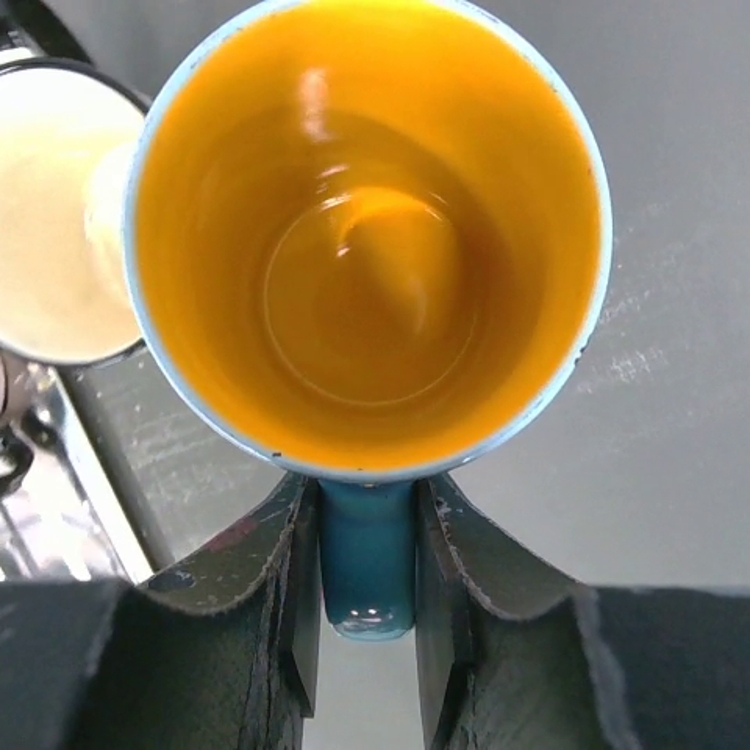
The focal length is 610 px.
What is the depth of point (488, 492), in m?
0.275
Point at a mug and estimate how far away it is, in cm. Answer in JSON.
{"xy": [367, 230], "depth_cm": 15.2}
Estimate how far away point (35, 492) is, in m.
0.294
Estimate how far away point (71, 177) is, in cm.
23.5
